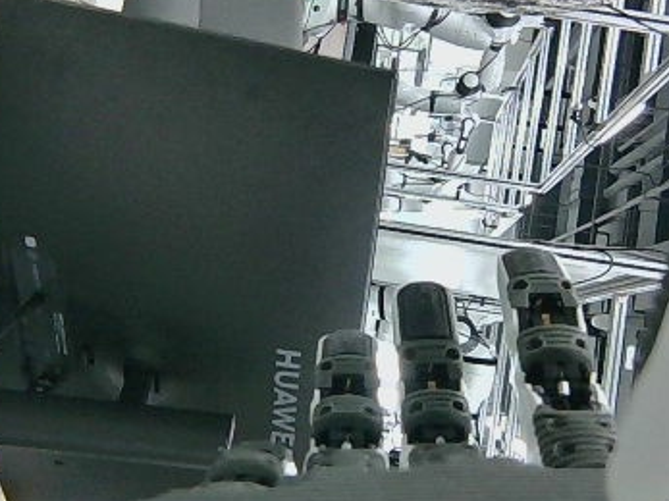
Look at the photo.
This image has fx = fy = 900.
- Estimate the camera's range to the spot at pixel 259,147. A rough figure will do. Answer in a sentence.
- The spot at pixel 259,147 lies at roughly 22 in from the camera.
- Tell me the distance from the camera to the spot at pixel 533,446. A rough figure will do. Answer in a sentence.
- The spot at pixel 533,446 appears at a camera distance of 8 in.
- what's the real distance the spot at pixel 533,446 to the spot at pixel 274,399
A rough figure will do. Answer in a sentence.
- The distance from the spot at pixel 533,446 to the spot at pixel 274,399 is 19 in.
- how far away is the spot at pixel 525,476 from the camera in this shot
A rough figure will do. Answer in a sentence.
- From where the picture was taken, the spot at pixel 525,476 is about 4 in away.
